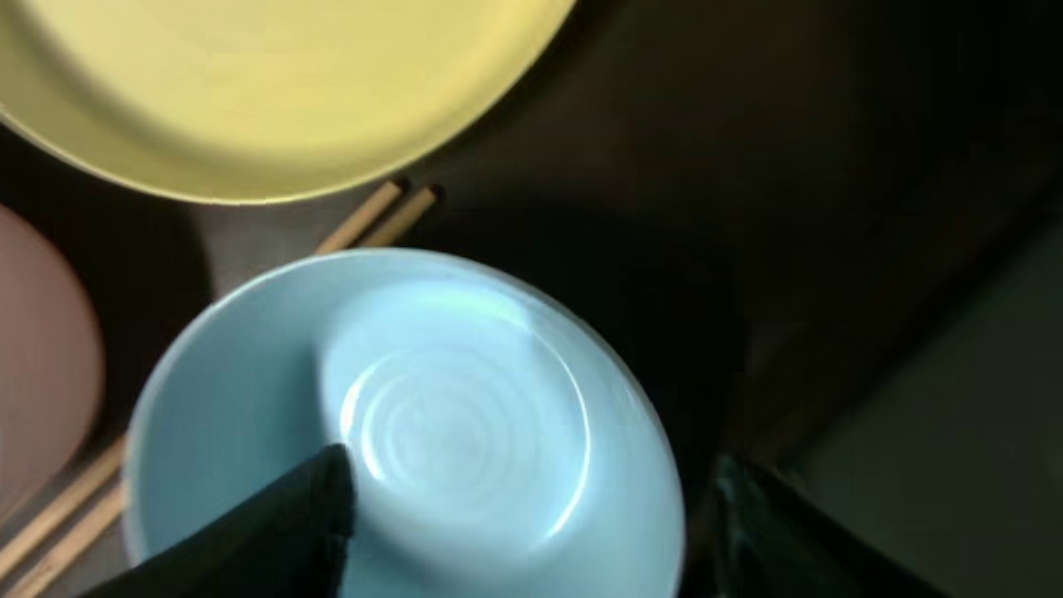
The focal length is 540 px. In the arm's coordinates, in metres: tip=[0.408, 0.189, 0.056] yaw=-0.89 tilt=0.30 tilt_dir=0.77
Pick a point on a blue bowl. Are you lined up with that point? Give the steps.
Blue bowl: pixel (449, 399)
Going straight down, the gripper lands at: (532, 401)
Gap right in the image ~ -0.023 m
Gap up in the image ~ -0.001 m
Image right, in the arm's axes = (cos(yaw), sin(yaw)) = (cos(-0.89), sin(-0.89)) = (0.629, -0.777)
Image up, in the arm's axes = (-sin(yaw), cos(yaw)) = (0.777, 0.629)
Move = gap right * image right + gap up * image up = -0.023 * (0.629, -0.777) + (-0.001) * (0.777, 0.629) = (-0.015, 0.017) m
Goal = tip + move = (0.408, 0.189) + (-0.015, 0.017) = (0.393, 0.206) m
Length of the move = sqrt((-0.015)**2 + 0.017**2) = 0.023 m
Lined up (within 0.02 m)? 0.023 >= 0.02, so no
